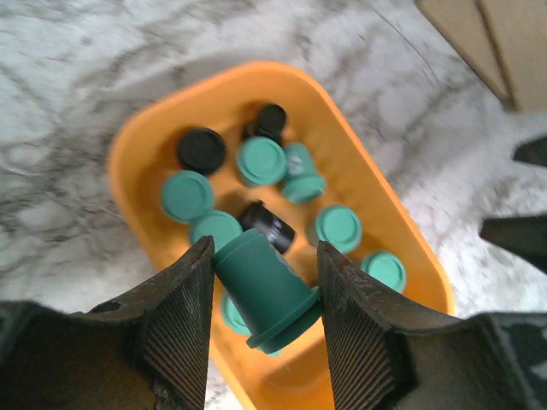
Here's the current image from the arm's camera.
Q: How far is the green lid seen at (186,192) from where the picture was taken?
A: approximately 227 millimetres
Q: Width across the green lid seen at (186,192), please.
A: approximately 35 millimetres
